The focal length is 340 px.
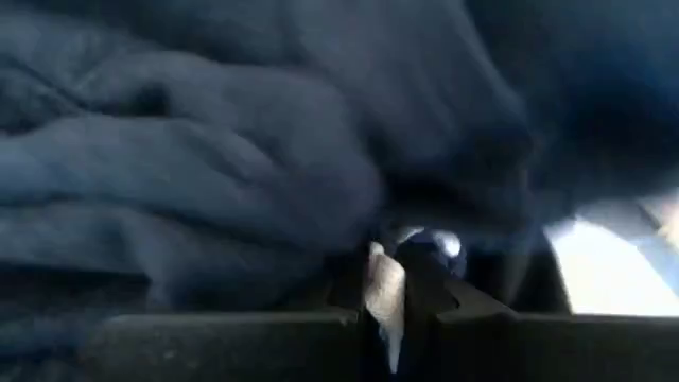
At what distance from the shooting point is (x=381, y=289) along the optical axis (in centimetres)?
7.8

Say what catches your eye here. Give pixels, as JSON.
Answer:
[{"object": "dark blue-grey cloth", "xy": [329, 180]}]

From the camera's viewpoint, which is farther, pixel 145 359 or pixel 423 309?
pixel 423 309

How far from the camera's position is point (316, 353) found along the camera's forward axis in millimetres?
36

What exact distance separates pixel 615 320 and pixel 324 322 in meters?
0.03

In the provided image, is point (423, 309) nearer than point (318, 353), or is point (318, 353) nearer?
point (318, 353)

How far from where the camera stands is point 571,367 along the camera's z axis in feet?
0.12

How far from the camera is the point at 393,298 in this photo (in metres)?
0.08

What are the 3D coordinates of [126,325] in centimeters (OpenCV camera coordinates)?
(-2.2, 1.4, 3.5)

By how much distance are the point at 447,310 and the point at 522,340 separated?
2.4 cm

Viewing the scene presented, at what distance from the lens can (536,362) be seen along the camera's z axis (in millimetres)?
35

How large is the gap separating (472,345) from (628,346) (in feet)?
0.05

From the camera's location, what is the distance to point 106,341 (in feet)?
0.12

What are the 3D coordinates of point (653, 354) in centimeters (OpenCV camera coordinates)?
(3.2, 1.6, 3.5)

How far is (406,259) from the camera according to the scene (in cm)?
8.0

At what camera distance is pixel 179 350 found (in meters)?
0.04
